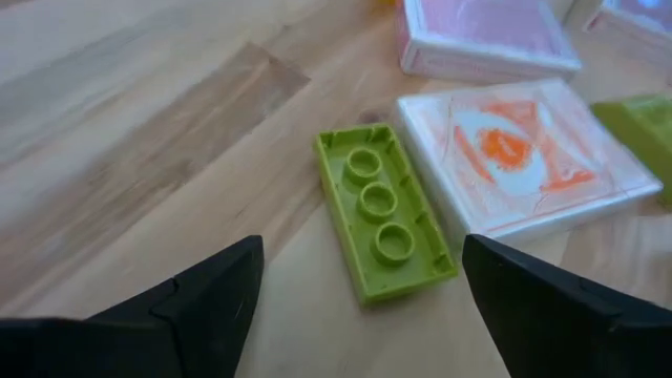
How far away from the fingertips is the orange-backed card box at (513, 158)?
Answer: The orange-backed card box at (513, 158) is 2.7 in away.
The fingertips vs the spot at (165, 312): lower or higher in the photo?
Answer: The fingertips are higher in the photo.
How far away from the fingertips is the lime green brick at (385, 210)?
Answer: The lime green brick at (385, 210) is 0.7 in away.
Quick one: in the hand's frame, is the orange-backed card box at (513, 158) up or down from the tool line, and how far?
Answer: The gripper's vertical error to the orange-backed card box at (513, 158), expressed in its own frame, is 0.9 in up.
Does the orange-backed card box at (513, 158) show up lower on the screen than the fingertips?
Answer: No.
